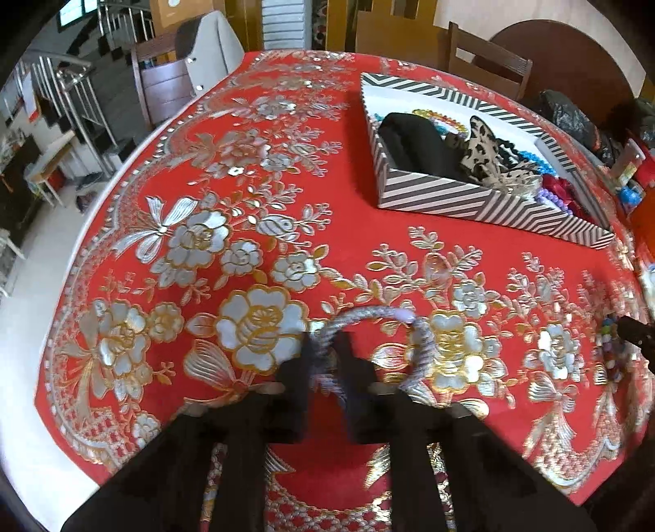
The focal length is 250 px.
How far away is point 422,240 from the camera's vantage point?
16.5 centimetres

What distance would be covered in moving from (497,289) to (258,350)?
0.162m

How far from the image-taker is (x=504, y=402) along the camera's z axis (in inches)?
4.41

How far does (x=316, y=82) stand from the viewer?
0.305 m

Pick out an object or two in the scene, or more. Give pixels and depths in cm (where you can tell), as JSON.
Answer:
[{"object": "grey rope hair tie", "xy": [423, 348]}, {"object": "red tablecloth", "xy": [348, 254], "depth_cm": 15.7}]

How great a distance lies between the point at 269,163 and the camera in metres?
0.198

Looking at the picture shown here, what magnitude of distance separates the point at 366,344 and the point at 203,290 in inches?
3.99

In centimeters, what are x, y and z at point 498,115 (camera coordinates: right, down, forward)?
(26.0, -24.4, 26.0)

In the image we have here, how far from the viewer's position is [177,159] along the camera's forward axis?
206mm

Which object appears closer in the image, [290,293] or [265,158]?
[290,293]

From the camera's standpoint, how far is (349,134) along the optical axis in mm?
225

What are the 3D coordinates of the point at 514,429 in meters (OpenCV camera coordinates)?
(0.117, 0.097, 0.103)

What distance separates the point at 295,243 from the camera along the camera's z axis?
6.26 inches

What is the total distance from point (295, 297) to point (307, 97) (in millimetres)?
280

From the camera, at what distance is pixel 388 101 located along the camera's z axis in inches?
10.54

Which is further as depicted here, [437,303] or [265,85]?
[265,85]

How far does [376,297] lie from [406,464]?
10.3 cm

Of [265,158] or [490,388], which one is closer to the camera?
[490,388]
